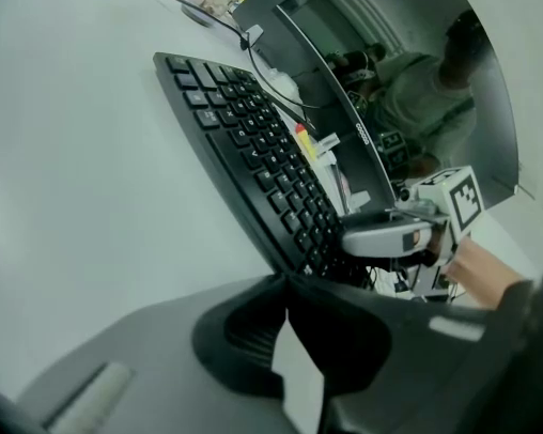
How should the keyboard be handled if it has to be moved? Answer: Hold it by its edges and avoid pressing the keys.
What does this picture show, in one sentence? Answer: A black keyboard lies on a white desk in front of a dark monitor, with gripper jaws in the foreground and a second gripping device at the right.
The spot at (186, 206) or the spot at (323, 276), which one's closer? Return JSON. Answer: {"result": "spot at (186, 206)"}
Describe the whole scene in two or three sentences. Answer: A tilted view shows a white desk with a black keyboard, and a monitor with a dark, reflective screen behind it. Black gripper fingers fill the lower part of the view, while a person's arm is visible at the right near a device carrying a white cube with a black square marker. A small yellow and red item and some cables are also on the desk.
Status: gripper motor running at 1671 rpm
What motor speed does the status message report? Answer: 1671 rpm
